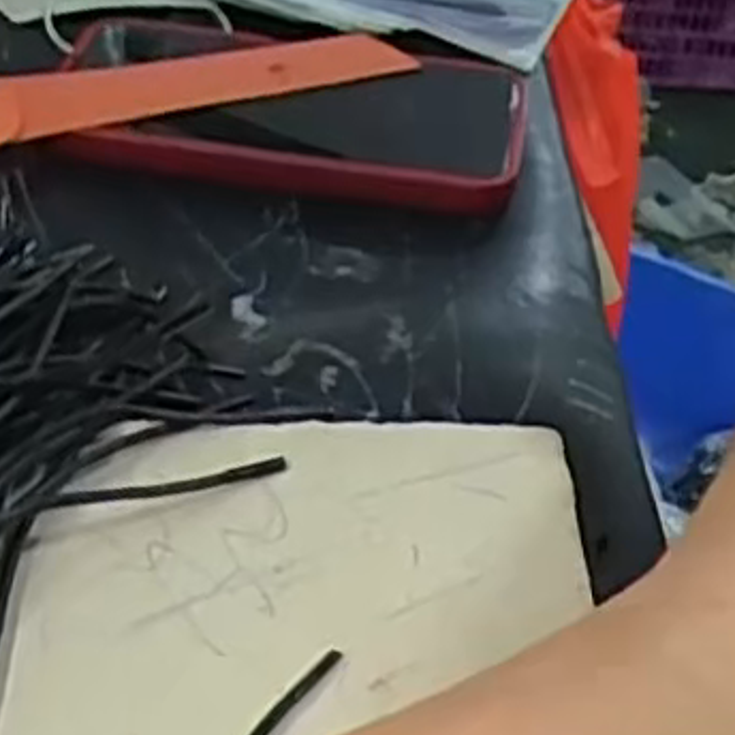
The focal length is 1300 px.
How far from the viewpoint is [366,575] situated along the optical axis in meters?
0.28

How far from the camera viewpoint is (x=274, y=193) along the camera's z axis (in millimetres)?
436

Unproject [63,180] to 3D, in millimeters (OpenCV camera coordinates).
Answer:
(-100, -61, 429)

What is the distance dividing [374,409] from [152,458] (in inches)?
2.94

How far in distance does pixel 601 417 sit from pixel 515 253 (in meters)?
0.07

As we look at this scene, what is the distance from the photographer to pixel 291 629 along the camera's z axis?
0.892ft

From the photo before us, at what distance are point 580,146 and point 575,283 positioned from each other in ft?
1.19

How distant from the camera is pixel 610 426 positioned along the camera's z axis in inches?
14.39

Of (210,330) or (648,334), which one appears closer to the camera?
(210,330)

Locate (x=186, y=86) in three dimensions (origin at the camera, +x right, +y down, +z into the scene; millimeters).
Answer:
(-64, -100, 464)

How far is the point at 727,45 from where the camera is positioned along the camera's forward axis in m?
2.31

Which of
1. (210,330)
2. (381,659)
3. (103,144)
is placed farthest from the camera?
(103,144)

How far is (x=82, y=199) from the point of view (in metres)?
0.43

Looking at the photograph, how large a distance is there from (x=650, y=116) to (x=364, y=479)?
1.96m

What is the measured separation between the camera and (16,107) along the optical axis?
439 mm

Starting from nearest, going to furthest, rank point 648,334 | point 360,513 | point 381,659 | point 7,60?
point 381,659 < point 360,513 < point 7,60 < point 648,334

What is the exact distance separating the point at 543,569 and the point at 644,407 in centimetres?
111.3

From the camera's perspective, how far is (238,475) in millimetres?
301

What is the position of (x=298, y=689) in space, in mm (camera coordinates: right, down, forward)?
(-14, 64, 261)

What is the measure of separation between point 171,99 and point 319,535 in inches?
8.64

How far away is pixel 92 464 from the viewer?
301 mm

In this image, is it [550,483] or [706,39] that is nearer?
[550,483]

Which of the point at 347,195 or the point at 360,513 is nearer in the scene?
the point at 360,513
